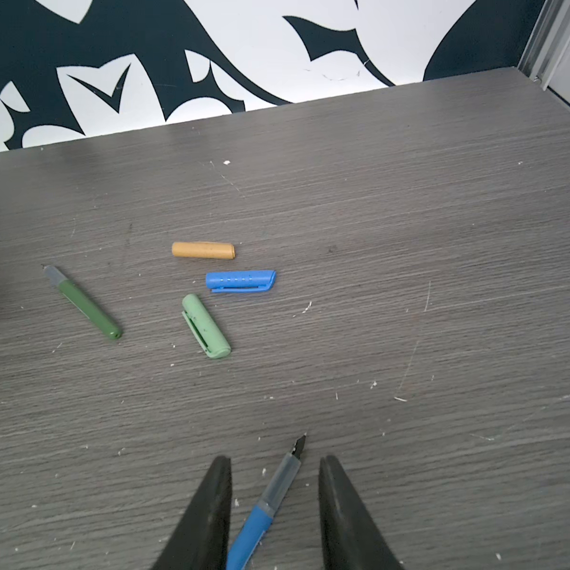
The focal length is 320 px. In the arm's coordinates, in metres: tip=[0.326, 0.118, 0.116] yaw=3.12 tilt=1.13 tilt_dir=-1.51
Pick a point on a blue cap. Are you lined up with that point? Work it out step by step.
Blue cap: at (226, 281)
Going straight down, the gripper lands at: (304, 509)
Offset right in the image: about -0.055 m
Offset up in the image: about 0.149 m
Image right, in the arm's axes = (cos(yaw), sin(yaw)) = (cos(3.12), sin(3.12)) = (-1.000, 0.022)
Image up, in the arm's axes = (-sin(yaw), cos(yaw)) = (-0.022, -1.000)
Move = offset right * image right + offset up * image up = -0.055 * (-1.000, 0.022) + 0.149 * (-0.022, -1.000) = (0.052, -0.150) m
New position = tip + move = (0.326, 0.118) + (0.052, -0.150) = (0.378, -0.032) m
Distance to move = sqrt(0.052^2 + (-0.150)^2) = 0.159 m
Lined up (within 0.02 m)? 0.159 >= 0.02, so no
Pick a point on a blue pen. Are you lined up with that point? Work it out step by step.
Blue pen: at (257, 523)
Going straight down, the gripper lands at: (304, 509)
Offset right in the image: about -0.025 m
Offset up in the image: about -0.007 m
Image right, in the arm's axes = (cos(yaw), sin(yaw)) = (cos(3.12), sin(3.12)) = (-1.000, 0.022)
Image up, in the arm's axes = (-sin(yaw), cos(yaw)) = (-0.022, -1.000)
Move = offset right * image right + offset up * image up = -0.025 * (-1.000, 0.022) + (-0.007) * (-0.022, -1.000) = (0.025, 0.006) m
New position = tip + move = (0.326, 0.118) + (0.025, 0.006) = (0.351, 0.124) m
Distance to move = sqrt(0.025^2 + 0.006^2) = 0.026 m
Lined up (within 0.02 m)? 0.026 >= 0.02, so no
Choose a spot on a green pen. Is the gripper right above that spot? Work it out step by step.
Green pen: at (71, 291)
Going straight down, the gripper lands at: (304, 509)
Offset right in the image: about -0.192 m
Offset up in the image: about 0.151 m
Image right, in the arm's axes = (cos(yaw), sin(yaw)) = (cos(3.12), sin(3.12)) = (-1.000, 0.022)
Image up, in the arm's axes = (-sin(yaw), cos(yaw)) = (-0.022, -1.000)
Move = offset right * image right + offset up * image up = -0.192 * (-1.000, 0.022) + 0.151 * (-0.022, -1.000) = (0.189, -0.155) m
New position = tip + move = (0.326, 0.118) + (0.189, -0.155) = (0.515, -0.037) m
Distance to move = sqrt(0.189^2 + (-0.155)^2) = 0.244 m
Lined up (within 0.02 m)? 0.244 >= 0.02, so no
